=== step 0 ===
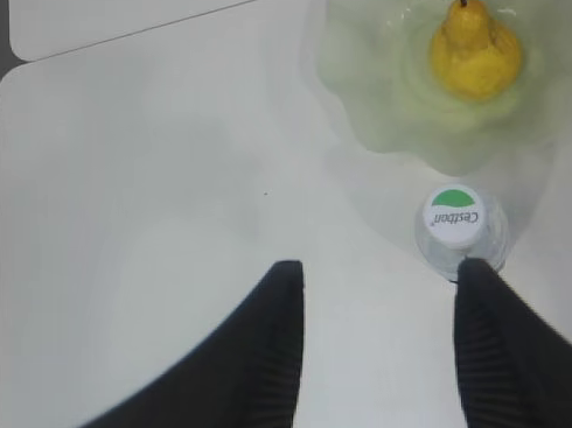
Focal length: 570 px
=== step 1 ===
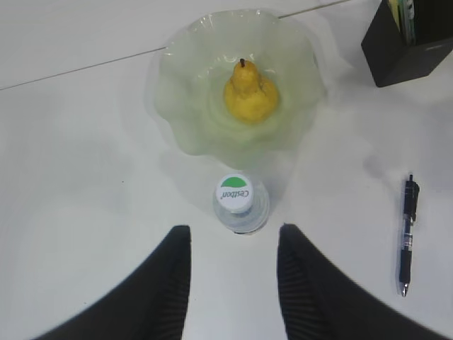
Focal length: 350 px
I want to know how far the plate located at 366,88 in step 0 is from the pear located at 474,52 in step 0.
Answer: 9.7 cm
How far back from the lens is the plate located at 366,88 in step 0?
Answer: 47.7 cm
